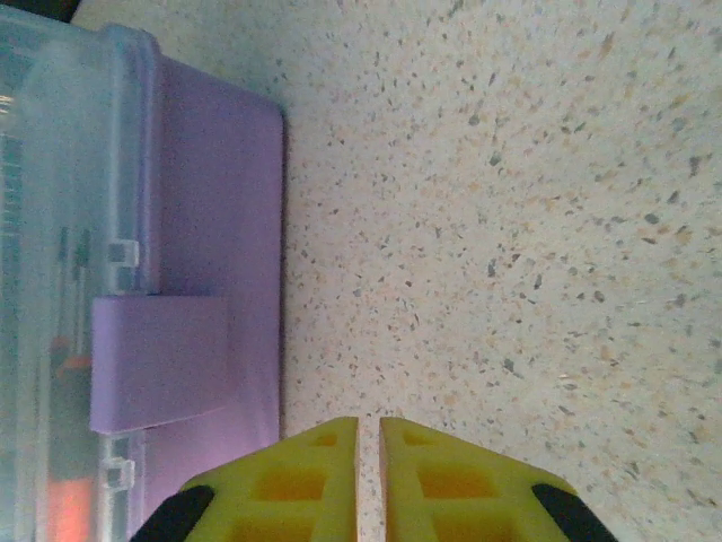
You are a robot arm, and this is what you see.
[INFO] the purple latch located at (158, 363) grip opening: 46mm.
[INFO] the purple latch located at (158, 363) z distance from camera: 152mm.
